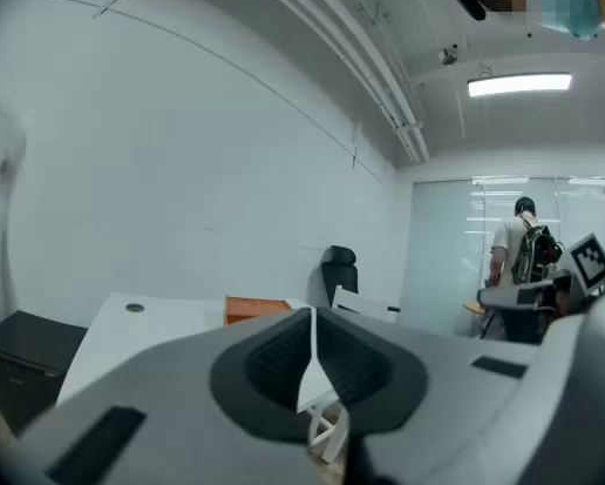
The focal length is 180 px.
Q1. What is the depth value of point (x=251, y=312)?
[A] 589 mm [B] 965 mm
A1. A

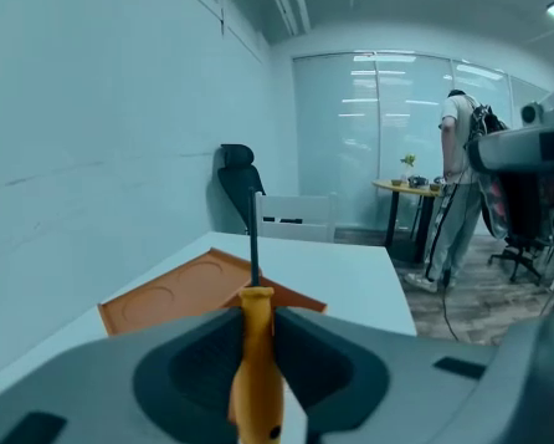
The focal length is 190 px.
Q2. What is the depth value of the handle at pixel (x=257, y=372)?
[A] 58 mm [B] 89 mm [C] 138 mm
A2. B

